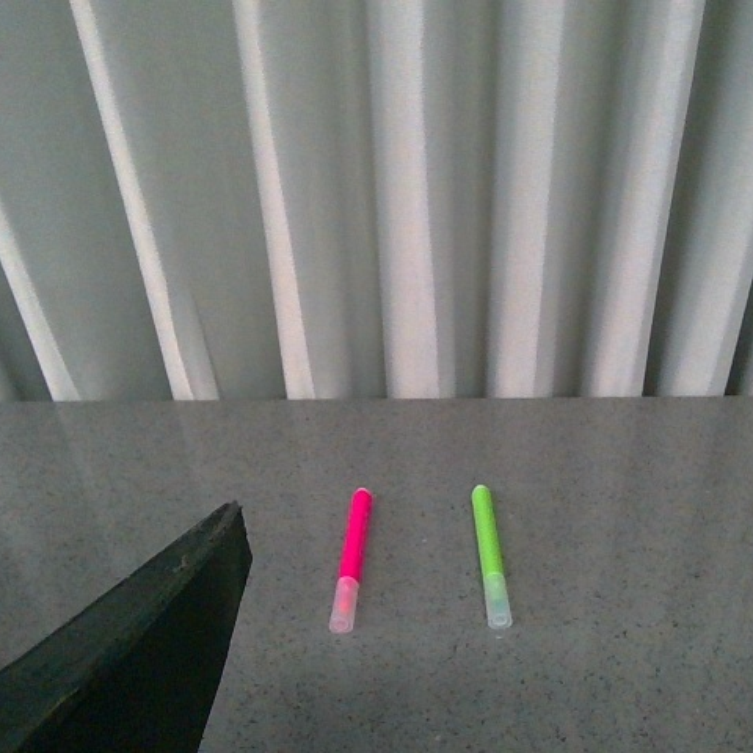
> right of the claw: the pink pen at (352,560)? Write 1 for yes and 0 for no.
0
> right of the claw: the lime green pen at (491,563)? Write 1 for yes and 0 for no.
1
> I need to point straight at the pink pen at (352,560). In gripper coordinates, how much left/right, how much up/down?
2.9 inches to the left; 10.5 inches down.
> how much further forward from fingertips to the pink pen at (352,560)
9.8 inches.
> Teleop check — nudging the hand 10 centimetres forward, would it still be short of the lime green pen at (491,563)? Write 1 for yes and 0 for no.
1
